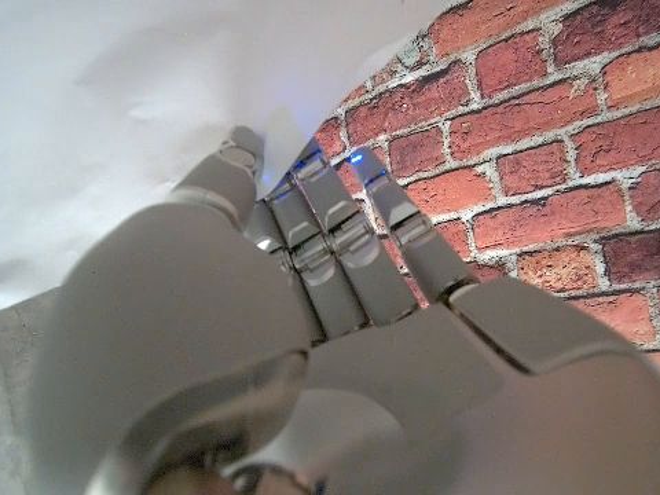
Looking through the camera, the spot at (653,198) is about 38 cm away.
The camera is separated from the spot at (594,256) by 40 cm.
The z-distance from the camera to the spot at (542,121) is 42 cm.
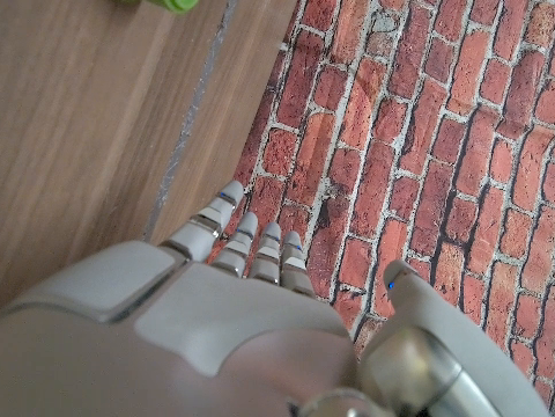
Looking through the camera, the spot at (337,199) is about 51 cm away.
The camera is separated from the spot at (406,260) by 52 cm.
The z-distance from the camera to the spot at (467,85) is 54 cm.
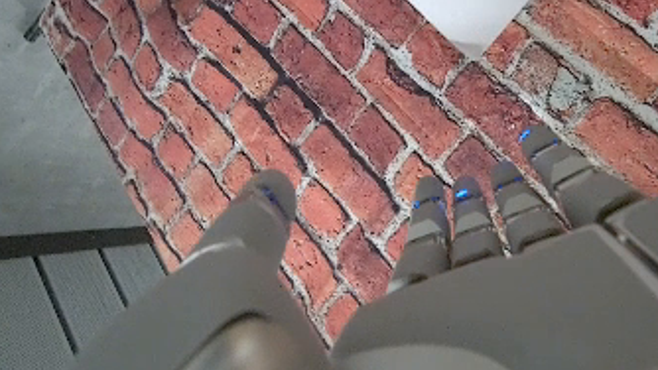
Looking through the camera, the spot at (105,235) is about 180 cm away.
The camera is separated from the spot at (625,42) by 45 cm.
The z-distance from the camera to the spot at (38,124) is 129 cm.
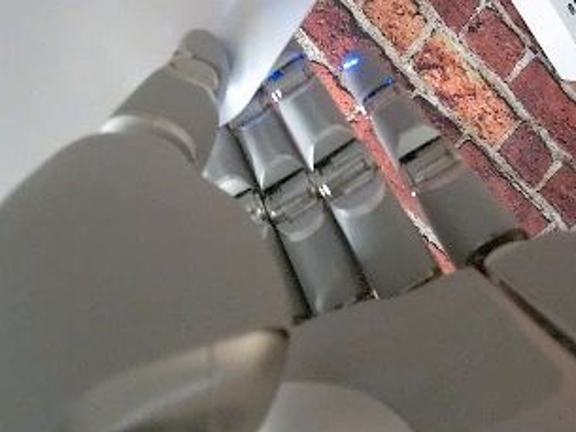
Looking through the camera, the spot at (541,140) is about 62 cm away.
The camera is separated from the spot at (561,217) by 66 cm.
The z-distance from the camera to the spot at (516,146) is 62 cm.
